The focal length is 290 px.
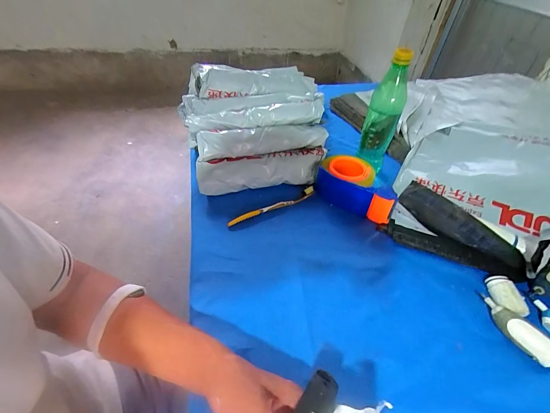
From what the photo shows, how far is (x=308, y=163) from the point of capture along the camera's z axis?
1.843ft

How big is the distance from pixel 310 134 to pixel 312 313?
33.7cm

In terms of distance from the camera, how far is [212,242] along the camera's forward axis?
47.0cm

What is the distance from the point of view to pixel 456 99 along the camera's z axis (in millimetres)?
876

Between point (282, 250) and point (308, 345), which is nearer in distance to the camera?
point (308, 345)

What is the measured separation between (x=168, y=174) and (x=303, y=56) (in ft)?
5.67

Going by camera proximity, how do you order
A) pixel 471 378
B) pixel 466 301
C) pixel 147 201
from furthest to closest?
pixel 147 201, pixel 466 301, pixel 471 378

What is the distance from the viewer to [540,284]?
418 mm

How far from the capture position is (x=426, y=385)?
0.33 meters

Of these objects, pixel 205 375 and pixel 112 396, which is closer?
pixel 205 375

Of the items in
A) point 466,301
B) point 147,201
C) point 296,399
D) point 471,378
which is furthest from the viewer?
point 147,201

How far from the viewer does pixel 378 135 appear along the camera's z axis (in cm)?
58.6

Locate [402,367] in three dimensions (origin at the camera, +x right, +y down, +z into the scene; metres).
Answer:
(0.154, 0.194, 0.345)

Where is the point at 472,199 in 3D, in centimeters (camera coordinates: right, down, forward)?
(37.4, -1.3, 54.3)

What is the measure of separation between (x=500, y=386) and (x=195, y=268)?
0.42 metres

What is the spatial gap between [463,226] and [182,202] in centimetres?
121.2

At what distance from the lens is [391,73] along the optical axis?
49.9 centimetres

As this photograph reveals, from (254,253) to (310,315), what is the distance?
0.13m

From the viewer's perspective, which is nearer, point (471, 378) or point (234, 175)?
point (471, 378)

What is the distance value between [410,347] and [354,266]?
0.426 ft

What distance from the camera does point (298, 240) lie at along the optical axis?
1.586 ft

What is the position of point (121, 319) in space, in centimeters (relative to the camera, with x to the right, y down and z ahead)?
(-17.5, 12.9, 32.7)

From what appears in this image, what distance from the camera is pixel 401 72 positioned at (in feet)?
1.60
